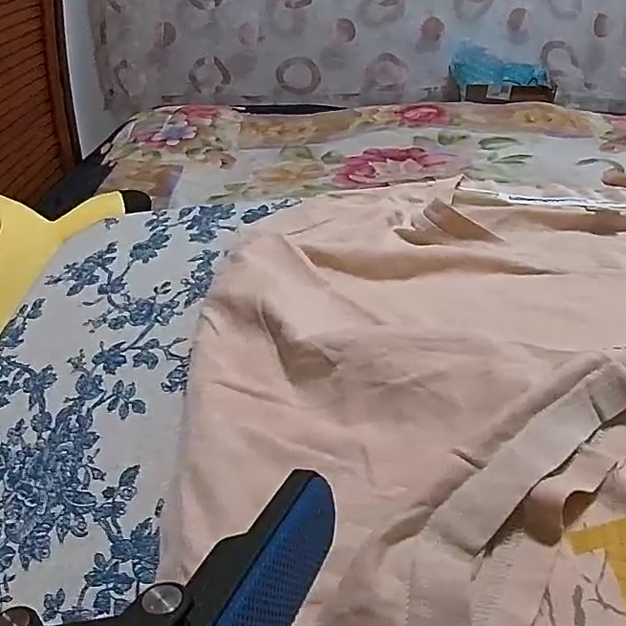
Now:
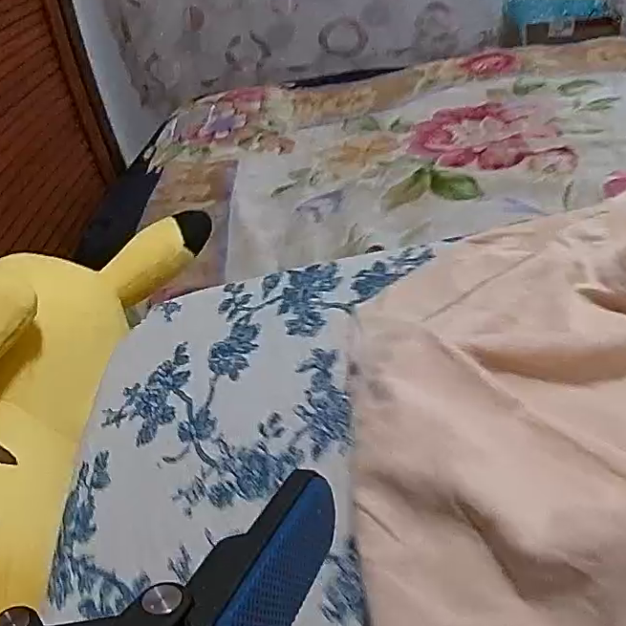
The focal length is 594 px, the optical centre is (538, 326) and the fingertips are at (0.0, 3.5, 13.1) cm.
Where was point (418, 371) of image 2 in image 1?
[265, 252]
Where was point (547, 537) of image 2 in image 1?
[313, 334]
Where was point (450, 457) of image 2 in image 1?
[268, 291]
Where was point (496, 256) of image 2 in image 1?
[343, 206]
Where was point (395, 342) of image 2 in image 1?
[256, 237]
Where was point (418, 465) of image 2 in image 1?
[246, 293]
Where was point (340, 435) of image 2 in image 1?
[205, 291]
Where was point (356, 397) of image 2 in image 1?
[221, 263]
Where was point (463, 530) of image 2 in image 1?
[263, 335]
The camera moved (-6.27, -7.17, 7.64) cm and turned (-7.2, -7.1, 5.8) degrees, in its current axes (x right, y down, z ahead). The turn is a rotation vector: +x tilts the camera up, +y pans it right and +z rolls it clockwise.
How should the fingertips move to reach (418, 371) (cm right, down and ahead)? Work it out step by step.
Match in image 1: (265, 252)
Lens distortion: large, but it has little effect on this depth
With the camera's turn undone = (265, 252) rotated by (7.2, 7.1, -5.8) degrees = (336, 204)
Shift in y = 204 - 371 = -167 px
Pixels from centre = 204 - 326 = -122 px
Depth = (focal length × move down - pixels from centre × move ahead) / shift = (594 × (-7.17) - (-122) × 7.64) / (-167) = (-4258.98 - (-932.08)) / (-167) = -3326.9 / (-167) = 19.9 cm
Right of the camera = (x - centre x) × depth / focal length = (418 - 538) × 19.9 / 594 = -4.0 cm
Down from the camera = (y - centre y) × depth / focal length = (371 - 326) × 19.9 / 594 = 1.5 cm
From the fingertips = (right, down, depth) - fingertips = (-4.0, 1.5, 19.9) - (0.0, 3.5, 13.1) = (-4.0, -2.0, 6.8) cm
Between the fingers? no
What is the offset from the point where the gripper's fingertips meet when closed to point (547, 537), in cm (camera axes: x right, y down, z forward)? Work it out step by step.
Match in image 1: (313, 334)
Lens distortion: small
With the camera's turn undone = (313, 334) rotated by (7.2, 7.1, -5.8) degrees = (391, 279)
Shift in y = 279 - 537 = -258 px
Pixels from centre = 279 - 326 = -47 px
Depth = (focal length × move down - pixels from centre × move ahead) / shift = (594 × (-7.17) - (-47) × 7.64) / (-258) = (-4258.98 - (-359.08)) / (-258) = -3899.9 / (-258) = 15.1 cm
Right of the camera ≈ 0.2 cm
Down from the camera ≈ 5.6 cm
From the fingertips = (right, down, depth) - fingertips = (0.2, 5.6, 15.1) - (0.0, 3.5, 13.1) = (0.2, 2.1, 2.0) cm
Between the fingers? no
